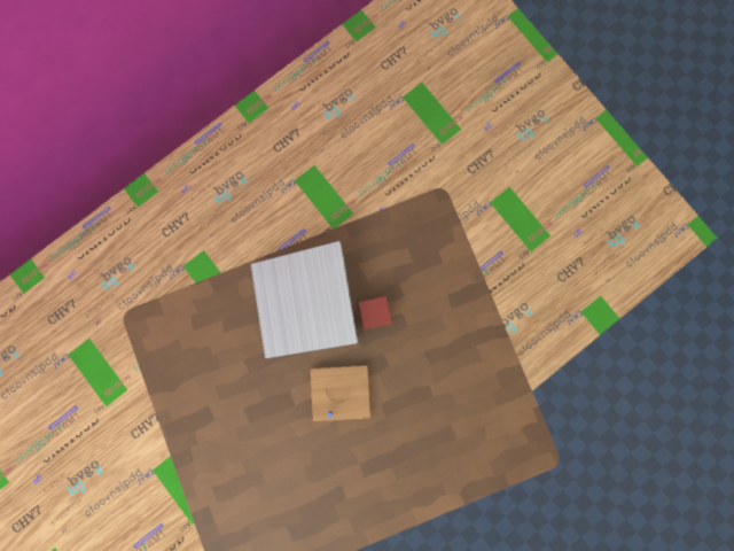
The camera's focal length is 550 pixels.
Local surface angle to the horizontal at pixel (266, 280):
27 degrees
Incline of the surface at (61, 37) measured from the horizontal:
90 degrees
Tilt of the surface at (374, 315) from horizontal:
0 degrees
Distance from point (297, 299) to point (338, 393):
0.136 m
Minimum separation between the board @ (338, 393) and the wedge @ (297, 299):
0.023 m
